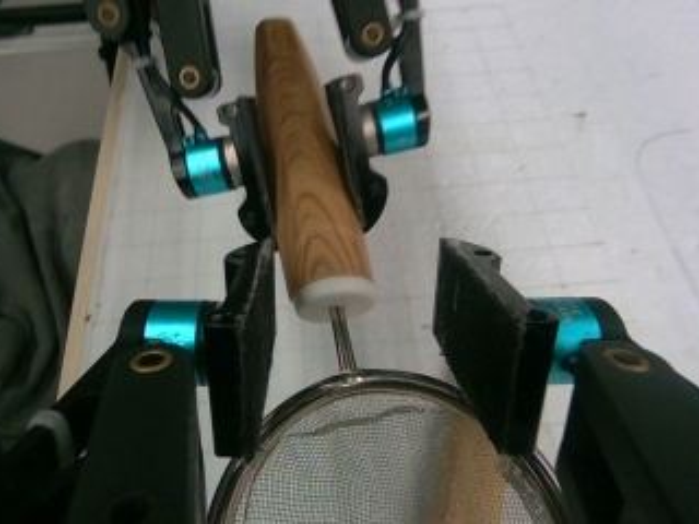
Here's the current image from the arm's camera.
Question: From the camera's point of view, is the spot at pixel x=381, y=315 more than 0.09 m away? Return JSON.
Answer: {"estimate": true}

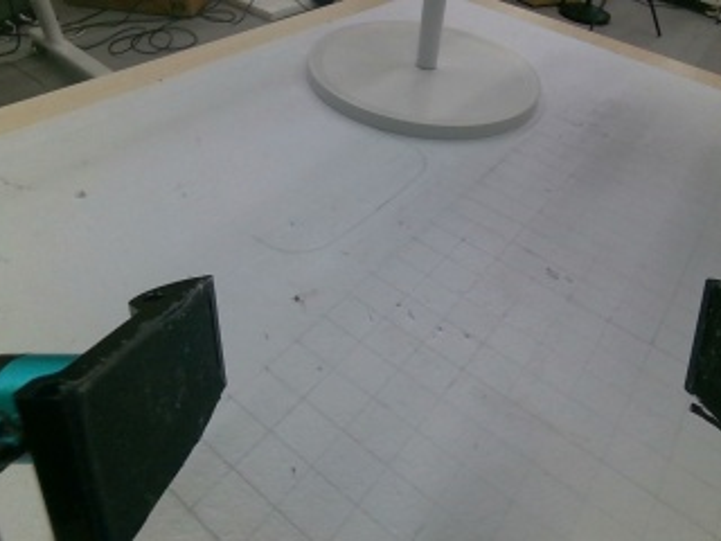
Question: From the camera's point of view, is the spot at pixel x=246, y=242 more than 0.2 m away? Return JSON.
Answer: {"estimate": true}

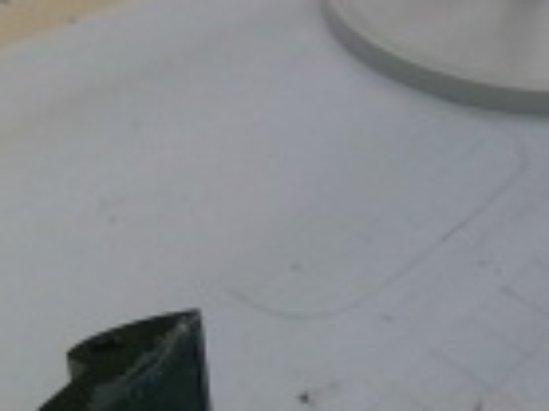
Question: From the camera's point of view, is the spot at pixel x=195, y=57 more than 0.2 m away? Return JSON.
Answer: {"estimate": true}

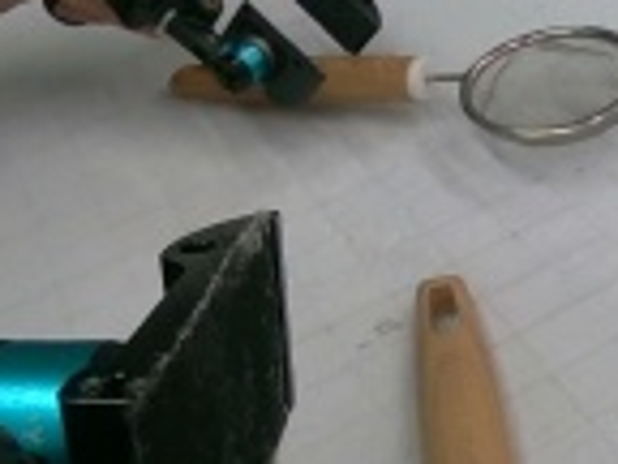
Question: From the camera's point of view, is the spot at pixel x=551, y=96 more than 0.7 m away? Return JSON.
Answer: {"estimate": false}

